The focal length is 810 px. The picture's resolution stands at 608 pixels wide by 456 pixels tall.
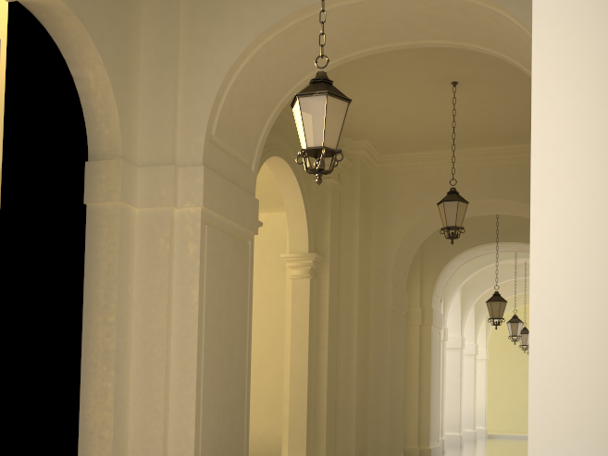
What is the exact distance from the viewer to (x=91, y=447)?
26.1 ft

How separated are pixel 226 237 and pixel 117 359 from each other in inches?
72.7

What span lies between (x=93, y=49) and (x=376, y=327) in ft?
31.4

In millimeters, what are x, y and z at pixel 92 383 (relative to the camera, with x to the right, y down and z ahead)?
(-2141, 1561, 8101)

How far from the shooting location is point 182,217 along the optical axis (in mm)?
8580

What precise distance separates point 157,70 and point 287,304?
7.10 metres

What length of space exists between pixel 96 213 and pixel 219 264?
54.2 inches

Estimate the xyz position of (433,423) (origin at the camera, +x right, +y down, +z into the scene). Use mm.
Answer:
(3358, 5021, 20438)

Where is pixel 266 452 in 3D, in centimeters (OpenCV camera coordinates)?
(-101, 602, 2125)

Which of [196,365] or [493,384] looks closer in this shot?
[196,365]

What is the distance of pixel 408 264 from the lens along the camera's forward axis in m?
17.7

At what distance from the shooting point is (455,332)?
95.8 feet

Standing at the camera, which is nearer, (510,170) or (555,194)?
(555,194)

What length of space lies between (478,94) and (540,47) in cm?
1080

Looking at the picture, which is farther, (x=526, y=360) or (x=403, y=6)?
(x=526, y=360)

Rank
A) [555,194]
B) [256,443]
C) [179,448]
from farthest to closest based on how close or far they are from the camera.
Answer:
[256,443] → [179,448] → [555,194]

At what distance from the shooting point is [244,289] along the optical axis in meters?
9.46

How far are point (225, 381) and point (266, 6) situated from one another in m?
3.93

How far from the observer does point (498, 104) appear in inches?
550

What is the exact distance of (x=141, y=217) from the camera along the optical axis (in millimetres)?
8632

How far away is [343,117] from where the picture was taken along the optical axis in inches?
256

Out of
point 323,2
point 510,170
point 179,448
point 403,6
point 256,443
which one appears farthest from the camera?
point 256,443

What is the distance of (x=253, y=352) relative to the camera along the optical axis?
22.0 metres
